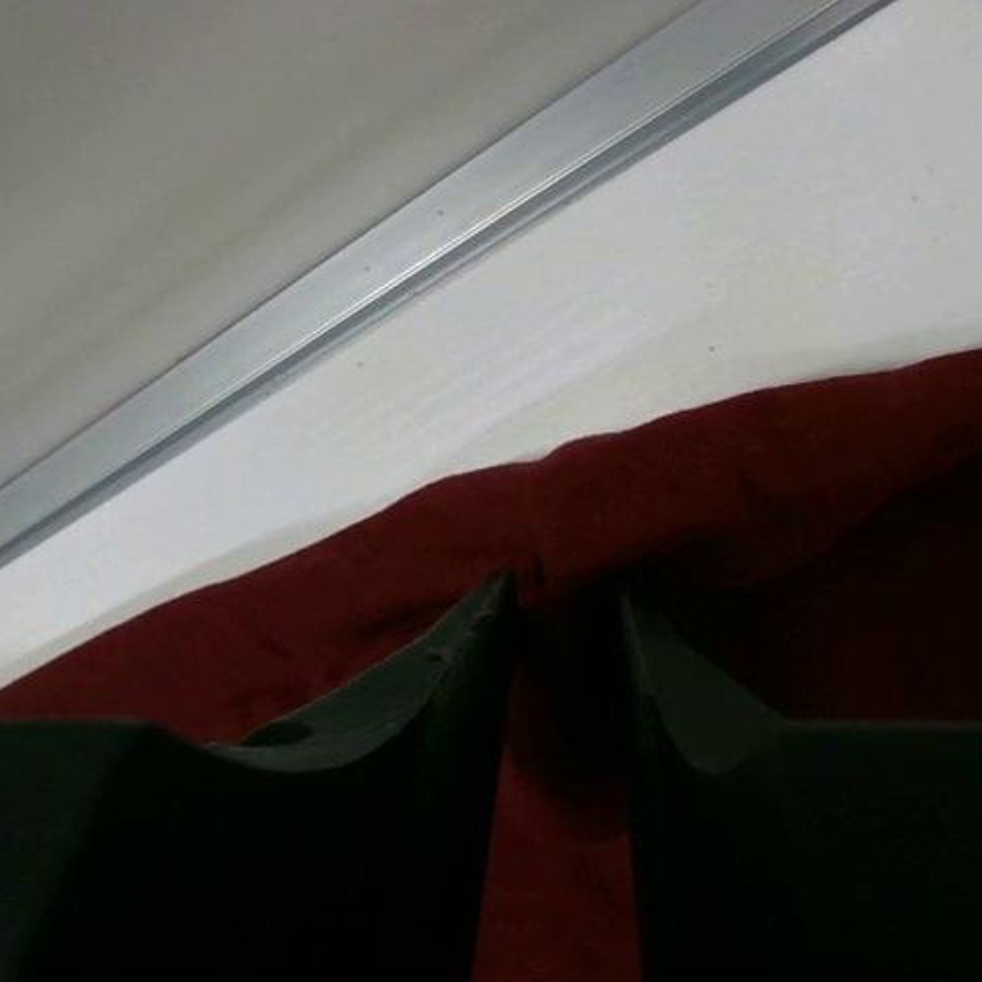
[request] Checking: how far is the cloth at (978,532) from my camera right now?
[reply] Approx. 13.8 cm
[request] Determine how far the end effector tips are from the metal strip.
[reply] Approx. 13.0 cm
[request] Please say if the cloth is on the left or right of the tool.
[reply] Right
